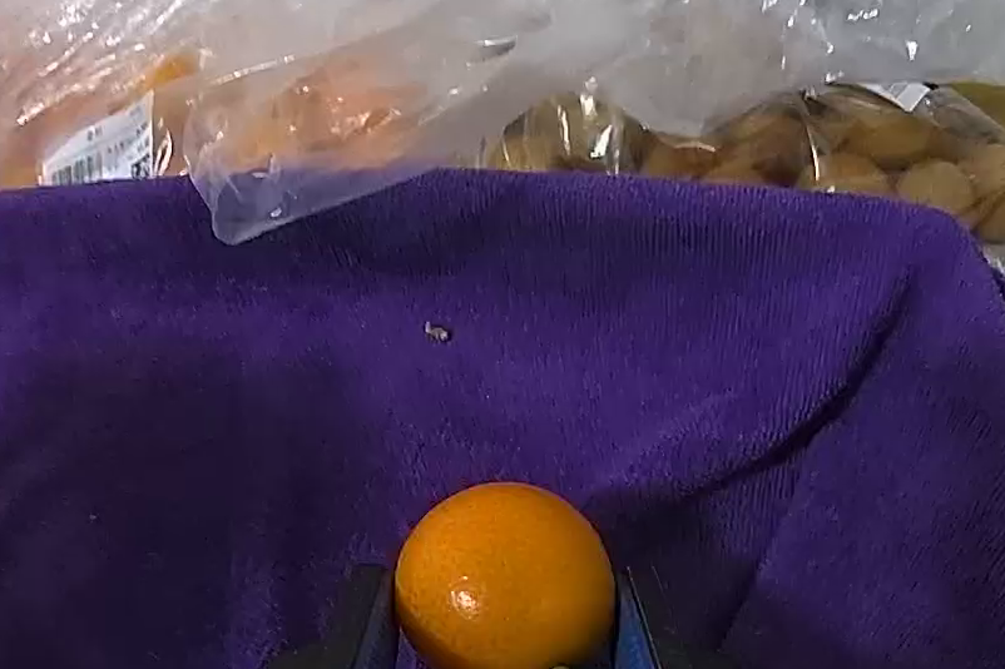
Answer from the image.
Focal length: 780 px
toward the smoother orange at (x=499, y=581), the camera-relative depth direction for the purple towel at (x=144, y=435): closer
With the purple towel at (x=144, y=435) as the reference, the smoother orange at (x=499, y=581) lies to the right in the picture.
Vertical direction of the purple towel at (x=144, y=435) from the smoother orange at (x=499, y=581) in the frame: up
